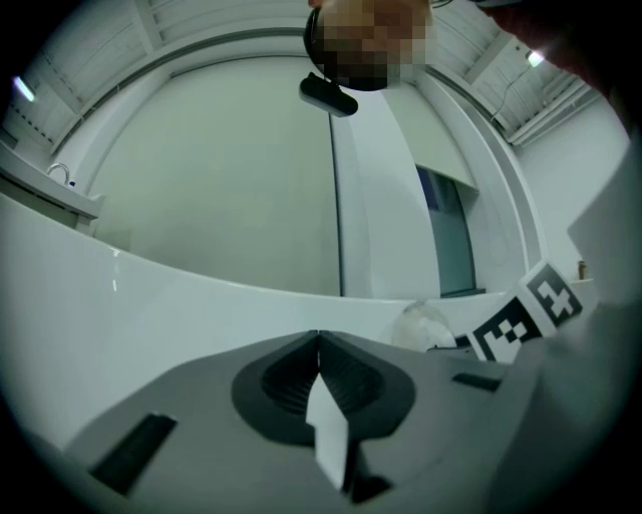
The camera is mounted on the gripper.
Give an estimate of the distance between the surface at column 412, row 207 and the surface at column 424, row 273. (in cm) Tell me briefly. Answer: Straight line: 17.5 cm.
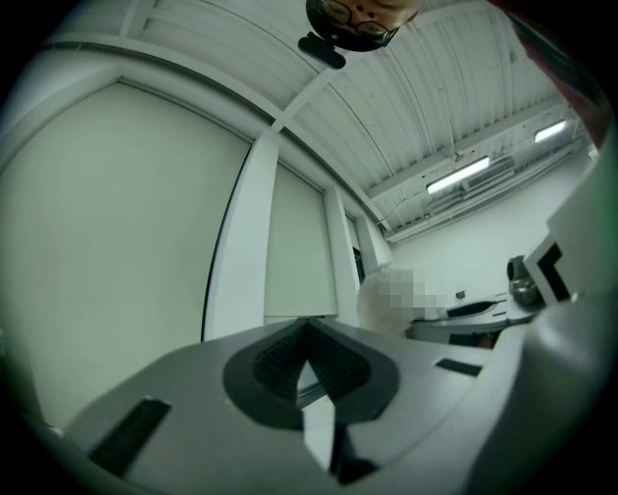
Give an estimate of the distance between the surface at column 401, row 212 and the surface at column 381, row 247. (in cm) Tell me briefly. Answer: Straight line: 97.5 cm.
